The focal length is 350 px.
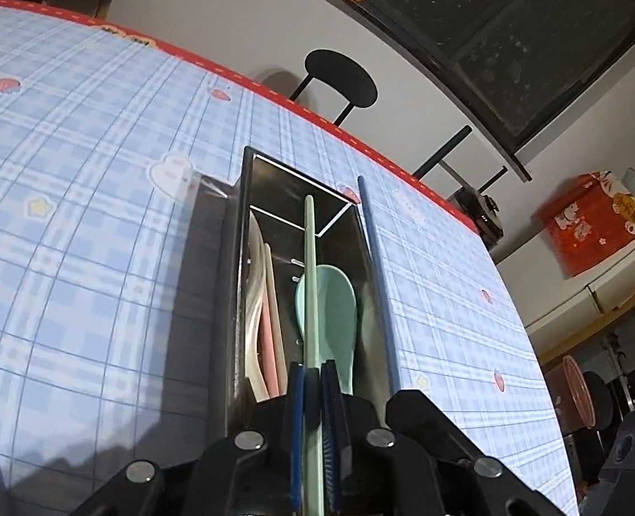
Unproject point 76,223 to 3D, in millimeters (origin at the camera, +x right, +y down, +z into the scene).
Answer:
(-128, -21, 151)

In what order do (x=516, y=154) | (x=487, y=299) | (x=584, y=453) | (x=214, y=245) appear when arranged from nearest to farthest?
1. (x=214, y=245)
2. (x=487, y=299)
3. (x=584, y=453)
4. (x=516, y=154)

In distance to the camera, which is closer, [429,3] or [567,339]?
[429,3]

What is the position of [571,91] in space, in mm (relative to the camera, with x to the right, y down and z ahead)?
(1294, -891, 1260)

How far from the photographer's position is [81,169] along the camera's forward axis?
0.564 ft

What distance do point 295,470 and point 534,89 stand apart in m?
1.85

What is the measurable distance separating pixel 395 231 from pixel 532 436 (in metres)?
0.31

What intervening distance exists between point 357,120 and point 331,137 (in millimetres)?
890

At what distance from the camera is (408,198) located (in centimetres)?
48.8

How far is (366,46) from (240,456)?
4.075 feet

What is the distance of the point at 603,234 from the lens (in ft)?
4.22

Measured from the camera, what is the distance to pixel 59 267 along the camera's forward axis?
0.13 m

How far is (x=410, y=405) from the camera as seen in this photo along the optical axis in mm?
122

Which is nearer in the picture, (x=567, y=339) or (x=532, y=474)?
(x=532, y=474)

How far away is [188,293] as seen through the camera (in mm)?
173

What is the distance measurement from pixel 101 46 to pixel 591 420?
139.0cm

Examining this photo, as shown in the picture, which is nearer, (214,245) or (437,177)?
(214,245)

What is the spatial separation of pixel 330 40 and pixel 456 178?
2.804ft

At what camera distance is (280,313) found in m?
0.20

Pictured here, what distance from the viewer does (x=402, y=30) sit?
1069mm

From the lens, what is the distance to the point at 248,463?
0.225ft

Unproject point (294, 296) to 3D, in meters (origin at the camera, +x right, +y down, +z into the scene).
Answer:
(-0.015, 0.024, 0.220)

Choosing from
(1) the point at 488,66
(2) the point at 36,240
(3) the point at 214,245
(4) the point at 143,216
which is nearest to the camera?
(2) the point at 36,240
